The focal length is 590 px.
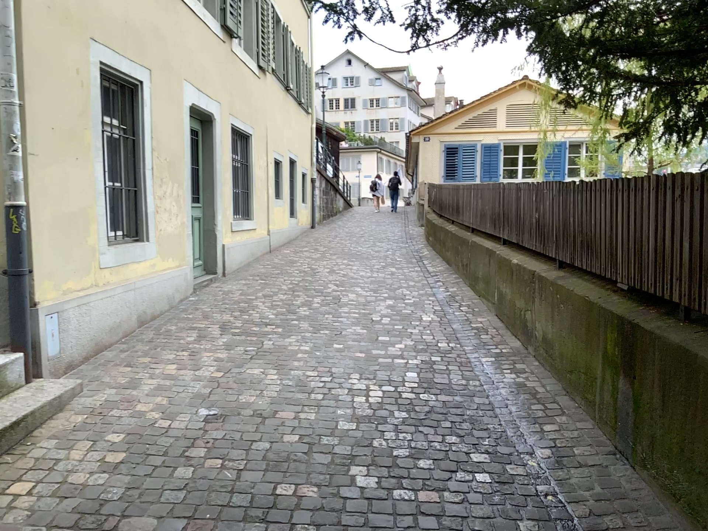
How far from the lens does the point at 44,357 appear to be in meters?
3.77

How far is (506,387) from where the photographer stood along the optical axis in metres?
4.00

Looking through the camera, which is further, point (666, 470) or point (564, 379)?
point (564, 379)

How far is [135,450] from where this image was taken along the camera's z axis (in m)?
2.95

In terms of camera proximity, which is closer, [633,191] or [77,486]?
[77,486]

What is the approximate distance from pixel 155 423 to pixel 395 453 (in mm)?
1344

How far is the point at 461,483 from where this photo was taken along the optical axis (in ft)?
9.02

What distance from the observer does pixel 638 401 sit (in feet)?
9.15

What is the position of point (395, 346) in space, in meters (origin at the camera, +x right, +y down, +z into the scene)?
(0.40, 0.67, 4.94)

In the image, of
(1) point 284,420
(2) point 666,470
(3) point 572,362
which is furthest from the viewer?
(3) point 572,362

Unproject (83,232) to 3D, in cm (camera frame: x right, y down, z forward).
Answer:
(-193, -24, 430)

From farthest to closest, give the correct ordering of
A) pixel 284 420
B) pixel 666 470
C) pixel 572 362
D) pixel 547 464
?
pixel 572 362 > pixel 284 420 > pixel 547 464 > pixel 666 470

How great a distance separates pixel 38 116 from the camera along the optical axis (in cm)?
370

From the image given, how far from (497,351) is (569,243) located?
3.96 feet

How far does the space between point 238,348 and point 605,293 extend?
9.16 feet

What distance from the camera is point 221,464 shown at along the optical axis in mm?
2854

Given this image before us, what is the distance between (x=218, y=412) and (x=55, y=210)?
1.76 metres

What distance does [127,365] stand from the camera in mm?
4211

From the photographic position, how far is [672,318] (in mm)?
2629

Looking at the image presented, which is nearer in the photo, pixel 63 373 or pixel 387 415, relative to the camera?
pixel 387 415

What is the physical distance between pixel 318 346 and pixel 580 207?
2.31 meters

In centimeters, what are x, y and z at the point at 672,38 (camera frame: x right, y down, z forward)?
(159, -112, 290)

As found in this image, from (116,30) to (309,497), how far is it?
13.8ft
